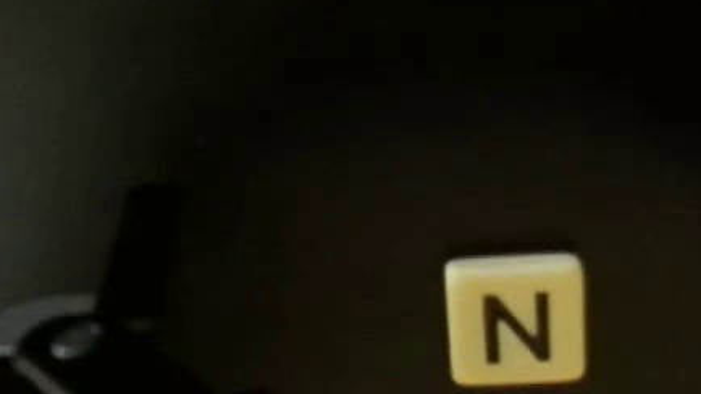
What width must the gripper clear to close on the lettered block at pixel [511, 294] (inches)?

0.8

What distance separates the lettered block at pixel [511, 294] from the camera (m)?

0.169

